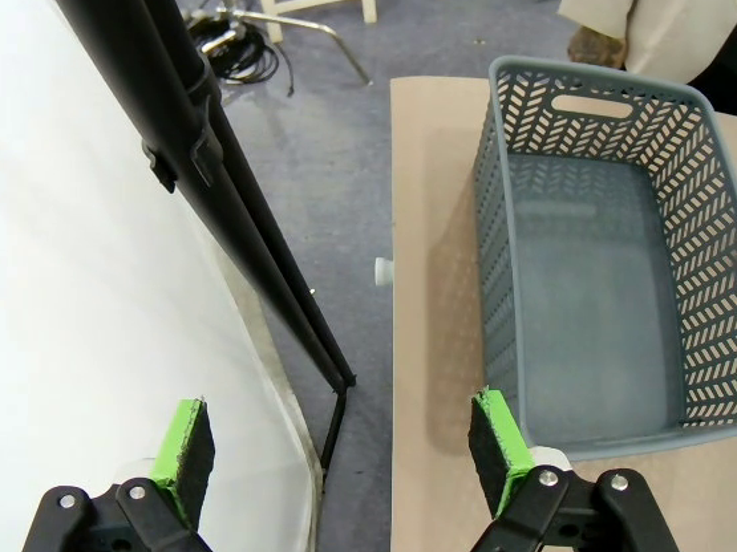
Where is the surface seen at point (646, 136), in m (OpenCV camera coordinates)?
(0.275, -0.138, 0.408)

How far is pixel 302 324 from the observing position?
0.482 meters

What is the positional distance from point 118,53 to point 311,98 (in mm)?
1517

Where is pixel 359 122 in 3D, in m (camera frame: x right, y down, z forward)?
(-0.029, -0.499, 1.515)

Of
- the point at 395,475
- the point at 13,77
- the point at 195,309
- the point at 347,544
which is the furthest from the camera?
the point at 347,544

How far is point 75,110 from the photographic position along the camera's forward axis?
73.9cm

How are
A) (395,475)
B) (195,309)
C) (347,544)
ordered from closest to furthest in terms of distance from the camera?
(395,475) < (195,309) < (347,544)

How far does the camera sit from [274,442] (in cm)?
99.9

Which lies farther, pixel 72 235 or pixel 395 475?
pixel 72 235

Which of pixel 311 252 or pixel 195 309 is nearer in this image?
pixel 195 309

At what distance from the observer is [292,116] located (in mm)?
1529

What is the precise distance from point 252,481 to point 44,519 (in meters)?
0.821

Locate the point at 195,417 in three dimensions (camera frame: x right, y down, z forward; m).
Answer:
(-0.047, 0.039, 0.122)

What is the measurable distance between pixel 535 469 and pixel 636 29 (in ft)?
2.442

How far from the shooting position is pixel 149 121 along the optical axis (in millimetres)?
164

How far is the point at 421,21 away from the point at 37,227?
161.6cm

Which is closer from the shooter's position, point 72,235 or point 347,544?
point 72,235

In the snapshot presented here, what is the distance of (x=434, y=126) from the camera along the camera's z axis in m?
0.475

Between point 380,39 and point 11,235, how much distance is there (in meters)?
1.533

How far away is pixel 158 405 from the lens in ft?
1.980

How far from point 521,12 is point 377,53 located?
0.661 meters

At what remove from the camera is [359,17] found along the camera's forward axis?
1685mm

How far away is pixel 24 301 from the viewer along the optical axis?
16.48 inches
